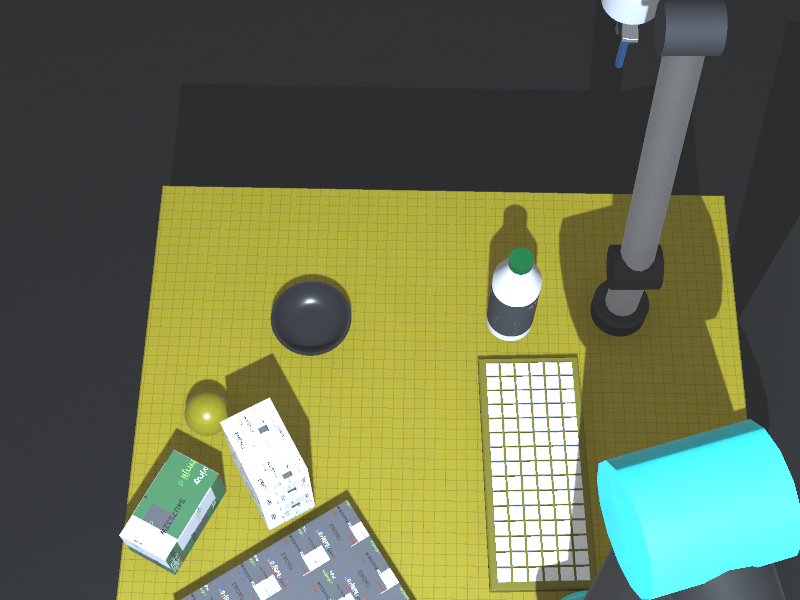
how far away is the box at (173,512) from the camera in this shot
Options: 2.6 feet | 4.9 feet
Answer:
4.9 feet
How far away from the viewer does the bowl at (311,318) sit?
Options: 2.5 feet | 5.5 feet
Answer:
5.5 feet
Check if the ball at (206,412) is closer to camera than the spot at (689,29).
Options: Yes | No
Answer:
No
The spot at (379,216) — depth?
Options: 10.9 feet | 20.6 feet | 5.8 feet
Answer:
5.8 feet
Next, the distance between the bowl at (311,318) and the box at (173,512).
Options: 1.1 feet | 2.1 feet | 4.2 feet | 0.5 feet
Answer:
1.1 feet
please estimate depth for the spot at (511,387)
Options: 11.6 feet | 5.4 feet
Answer:
5.4 feet
What depth does the camera see the bottle at (514,296) at?
Options: 5.1 feet | 2.9 feet | 1.7 feet
Answer:
5.1 feet
